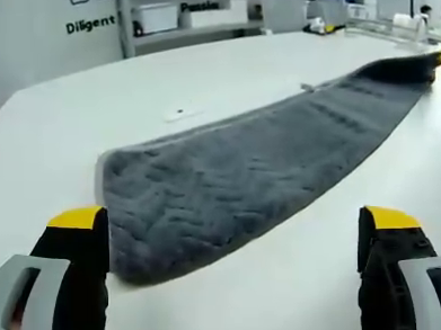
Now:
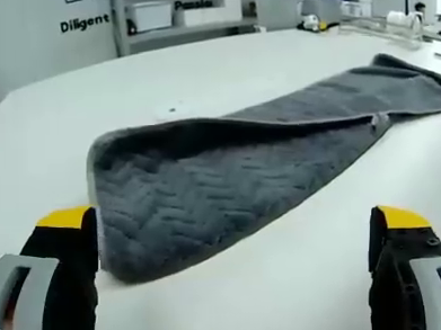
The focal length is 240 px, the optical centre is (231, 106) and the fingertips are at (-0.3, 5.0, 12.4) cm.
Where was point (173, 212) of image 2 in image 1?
[181, 213]
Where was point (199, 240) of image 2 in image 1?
[207, 241]
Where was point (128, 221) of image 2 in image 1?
[136, 222]
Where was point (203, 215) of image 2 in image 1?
[211, 216]
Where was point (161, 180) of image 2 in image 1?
[170, 181]
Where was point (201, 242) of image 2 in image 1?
[209, 244]
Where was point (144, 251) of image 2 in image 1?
[151, 253]
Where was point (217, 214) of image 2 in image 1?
[225, 215]
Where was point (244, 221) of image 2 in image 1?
[252, 222]
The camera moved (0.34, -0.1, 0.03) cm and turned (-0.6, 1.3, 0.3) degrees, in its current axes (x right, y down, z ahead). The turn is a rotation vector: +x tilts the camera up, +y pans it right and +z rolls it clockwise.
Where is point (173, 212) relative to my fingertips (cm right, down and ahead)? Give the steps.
Match in image 1: (181, 213)
Lens distortion: too large to triangulate
Estimated depth ≈ 17.7 cm
Right of the camera ≈ -4.8 cm
Down from the camera ≈ 8.6 cm
From the fingertips = (right, down, depth) - fingertips = (-4.8, 8.6, 17.7) - (-0.3, 5.0, 12.4) = (-4.5, 3.6, 5.3) cm
Would closing now pinch that exact spot? no
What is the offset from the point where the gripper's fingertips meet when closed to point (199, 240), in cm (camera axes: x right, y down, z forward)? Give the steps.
Match in image 1: (207, 241)
Lens distortion: too large to triangulate
Estimated depth ≈ 15.4 cm
Right of the camera ≈ -2.4 cm
Down from the camera ≈ 9.8 cm
From the fingertips = (right, down, depth) - fingertips = (-2.4, 9.8, 15.4) - (-0.3, 5.0, 12.4) = (-2.1, 4.8, 3.0) cm
Would closing now pinch that exact spot? no
